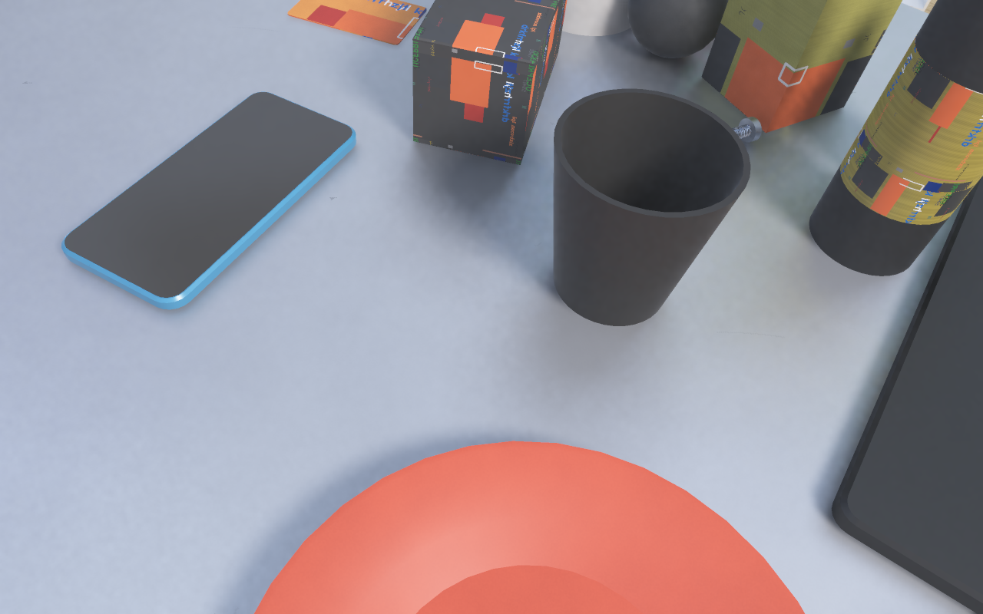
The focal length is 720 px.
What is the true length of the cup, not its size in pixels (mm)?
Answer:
108 mm
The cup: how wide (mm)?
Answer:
77 mm
